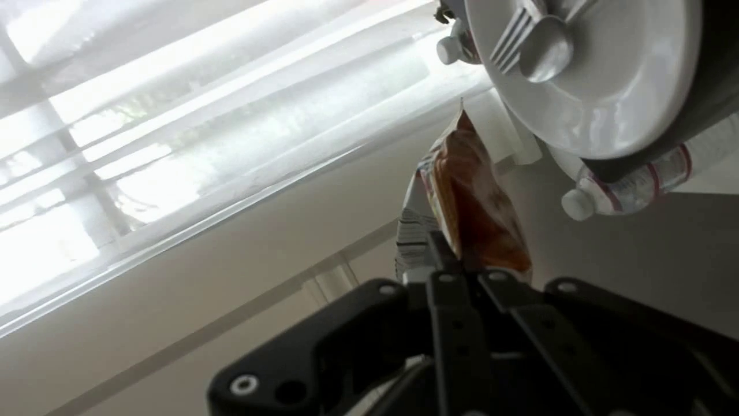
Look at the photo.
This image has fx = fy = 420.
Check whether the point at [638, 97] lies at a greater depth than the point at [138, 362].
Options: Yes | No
No
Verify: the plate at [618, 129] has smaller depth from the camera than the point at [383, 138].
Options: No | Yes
Yes
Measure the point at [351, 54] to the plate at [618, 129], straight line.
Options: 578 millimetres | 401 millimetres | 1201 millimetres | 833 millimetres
578 millimetres
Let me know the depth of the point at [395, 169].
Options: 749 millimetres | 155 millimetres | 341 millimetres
749 millimetres
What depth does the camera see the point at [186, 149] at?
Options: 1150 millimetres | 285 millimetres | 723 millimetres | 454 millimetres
723 millimetres
